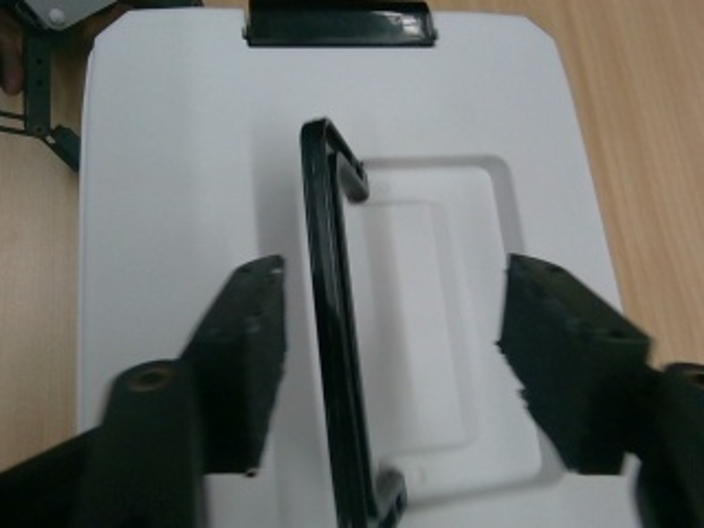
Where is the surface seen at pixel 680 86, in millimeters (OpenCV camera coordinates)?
(257, -138, 369)

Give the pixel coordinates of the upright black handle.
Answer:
(331, 320)

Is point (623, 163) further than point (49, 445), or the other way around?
point (623, 163)

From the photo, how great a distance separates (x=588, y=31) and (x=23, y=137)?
0.408 m

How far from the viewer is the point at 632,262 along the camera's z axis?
0.330m

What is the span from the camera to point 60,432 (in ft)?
0.856

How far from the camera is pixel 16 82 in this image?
24.9 centimetres

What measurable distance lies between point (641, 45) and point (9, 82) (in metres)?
0.432

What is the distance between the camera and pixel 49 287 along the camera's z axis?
0.276 m

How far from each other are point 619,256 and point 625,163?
0.235 feet

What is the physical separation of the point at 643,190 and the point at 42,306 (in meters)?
0.403

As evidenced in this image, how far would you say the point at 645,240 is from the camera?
0.335 metres

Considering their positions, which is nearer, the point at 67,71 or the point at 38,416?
the point at 38,416

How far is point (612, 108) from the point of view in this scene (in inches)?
14.05

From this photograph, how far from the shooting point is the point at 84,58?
0.301 meters

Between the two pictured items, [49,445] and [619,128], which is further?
[619,128]

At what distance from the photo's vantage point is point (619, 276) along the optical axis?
0.326 metres

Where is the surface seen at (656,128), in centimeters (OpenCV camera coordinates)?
(23.0, -10.2, 35.8)
